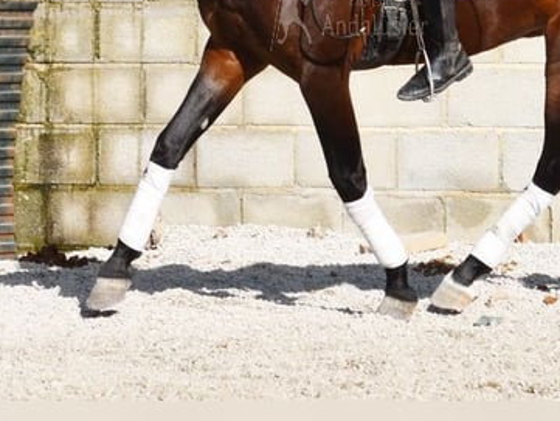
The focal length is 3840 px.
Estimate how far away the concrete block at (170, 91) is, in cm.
1978.1
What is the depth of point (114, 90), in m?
19.875
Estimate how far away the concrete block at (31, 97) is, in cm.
2004.7
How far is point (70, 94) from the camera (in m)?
19.984
